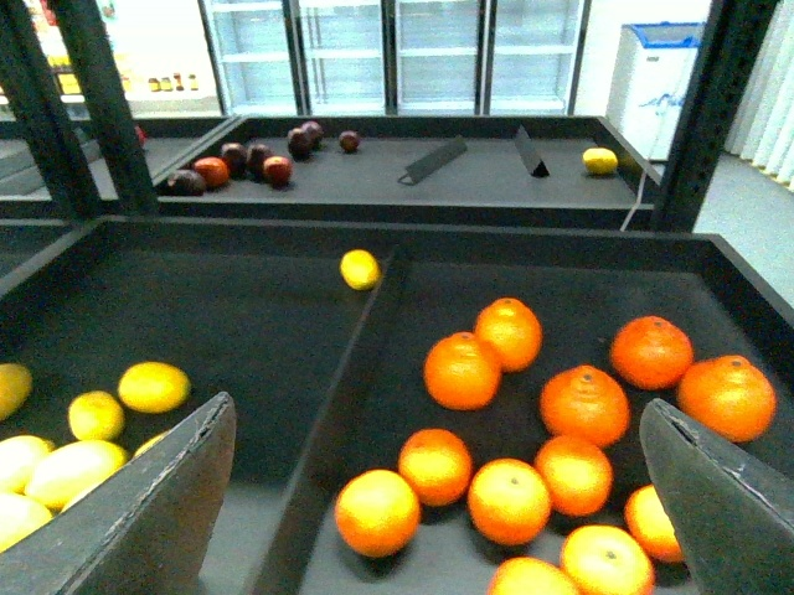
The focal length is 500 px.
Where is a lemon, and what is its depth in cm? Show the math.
Location: (153, 387)
Endpoints: (154, 362), (154, 412)
Span in pixels = 412 − 362 = 50 px
Real span ≈ 6.5 cm
Distance from the camera = focal length × real span / span in pixels = 500 × 6.5 / 50 = 65.0 cm
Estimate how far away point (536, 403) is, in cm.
64.8
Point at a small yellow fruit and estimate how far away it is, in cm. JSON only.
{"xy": [360, 269], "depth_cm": 87.2}
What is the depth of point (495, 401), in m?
0.654
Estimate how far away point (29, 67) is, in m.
0.913
